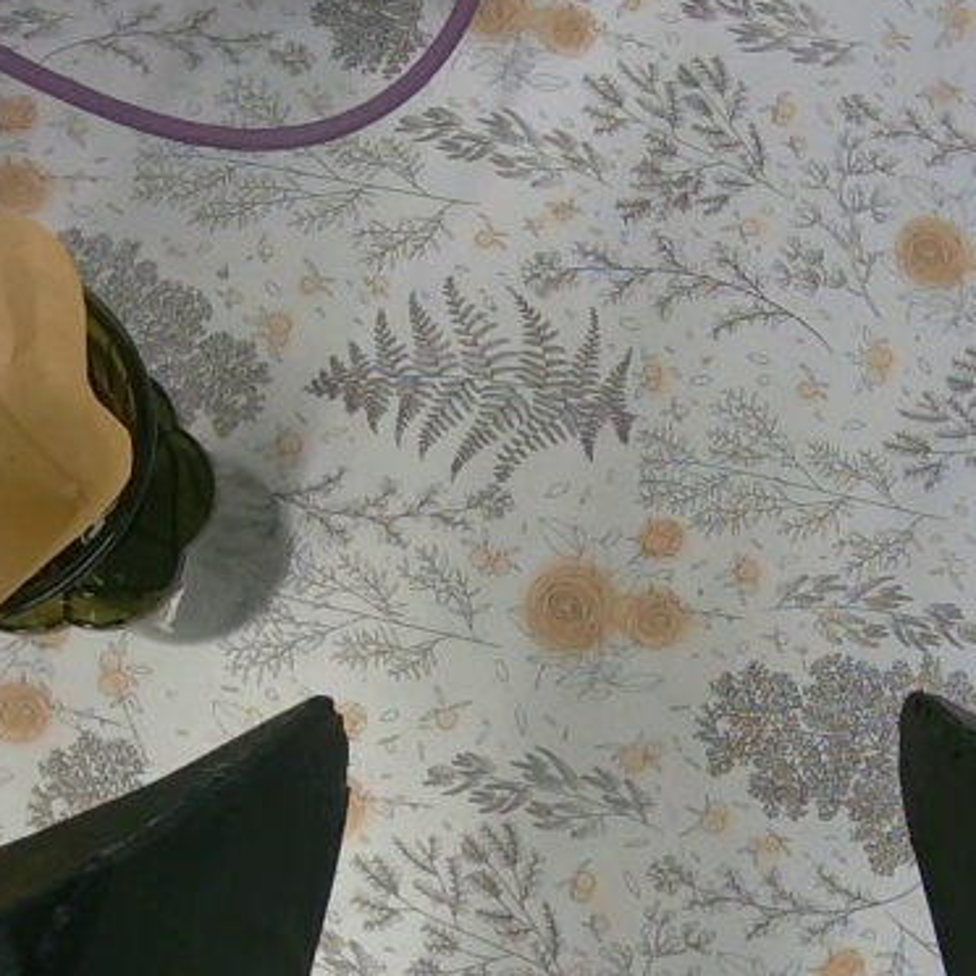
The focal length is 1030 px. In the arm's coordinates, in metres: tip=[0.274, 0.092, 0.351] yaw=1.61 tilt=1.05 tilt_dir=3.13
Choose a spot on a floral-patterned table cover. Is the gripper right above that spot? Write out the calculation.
Floral-patterned table cover: pixel (809, 334)
Where the gripper would land: (563, 758)
Error right in the image ≈ 0.124 m
Error up in the image ≈ 0.211 m
Image right, in the arm's axes = (cos(yaw), sin(yaw)) = (cos(1.61), sin(1.61)) = (-0.039, 0.999)
Image up, in the arm's axes = (-sin(yaw), cos(yaw)) = (-0.999, -0.039)
Move = error right × image right + error up × image up = 0.124 × (-0.039, 0.999) + 0.211 × (-0.999, -0.039) = (-0.216, 0.116) m
Target = tip + move = (0.274, 0.092) + (-0.216, 0.116) = (0.058, 0.208) m
Length of the move = √((-0.216)² + 0.116²) = 0.245 m
Lined up (within 0.02 m)? 0.245 ≥ 0.02, so no
